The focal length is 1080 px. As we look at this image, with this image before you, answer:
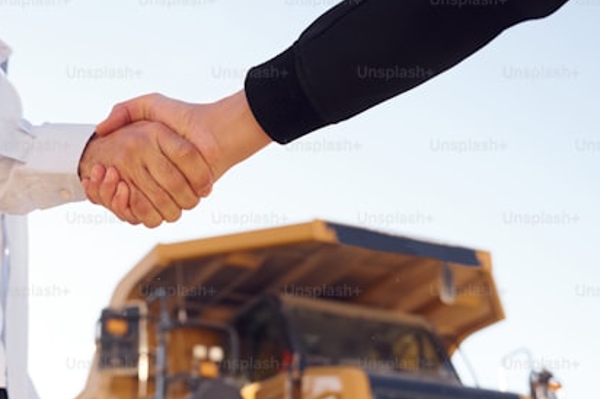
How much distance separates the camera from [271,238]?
6.97 metres

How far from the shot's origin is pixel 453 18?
61.3 inches

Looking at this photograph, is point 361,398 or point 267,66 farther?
point 361,398

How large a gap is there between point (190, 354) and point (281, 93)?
598 centimetres

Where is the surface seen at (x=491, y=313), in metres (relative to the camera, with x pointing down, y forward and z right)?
(0.83, 7.95, 1.36)

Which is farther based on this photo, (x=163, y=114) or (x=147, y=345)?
(x=147, y=345)

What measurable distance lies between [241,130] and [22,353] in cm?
83

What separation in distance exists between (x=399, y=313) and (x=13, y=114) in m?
5.54

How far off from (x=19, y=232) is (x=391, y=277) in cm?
541

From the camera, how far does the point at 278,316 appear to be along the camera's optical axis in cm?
731

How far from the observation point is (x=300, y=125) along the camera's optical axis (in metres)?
1.66

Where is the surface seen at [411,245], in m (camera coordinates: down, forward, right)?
(0.31, 7.33, 0.73)

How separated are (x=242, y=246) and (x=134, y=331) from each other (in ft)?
3.01

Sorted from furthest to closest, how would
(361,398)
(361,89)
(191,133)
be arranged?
(361,398), (191,133), (361,89)

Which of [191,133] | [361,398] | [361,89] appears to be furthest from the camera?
[361,398]

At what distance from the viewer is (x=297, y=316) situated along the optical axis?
7343mm

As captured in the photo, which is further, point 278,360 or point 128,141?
point 278,360

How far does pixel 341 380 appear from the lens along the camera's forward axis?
6699mm

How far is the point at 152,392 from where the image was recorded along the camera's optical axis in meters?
7.22

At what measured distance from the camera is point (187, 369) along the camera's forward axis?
294 inches

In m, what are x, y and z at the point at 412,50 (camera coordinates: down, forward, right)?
(-0.21, 1.56, 0.16)

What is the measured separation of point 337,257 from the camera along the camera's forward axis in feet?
23.8

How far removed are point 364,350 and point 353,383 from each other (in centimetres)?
88
